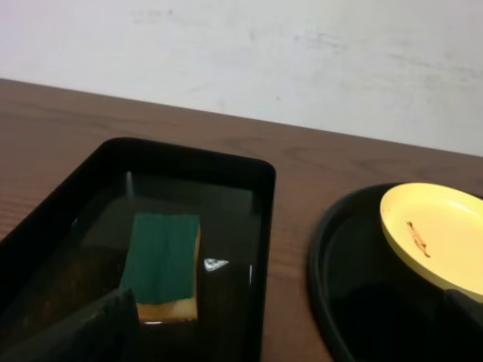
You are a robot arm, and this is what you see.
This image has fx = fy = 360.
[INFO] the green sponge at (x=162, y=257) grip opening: 5.0 centimeters
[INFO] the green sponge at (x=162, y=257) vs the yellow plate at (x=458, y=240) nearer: The green sponge
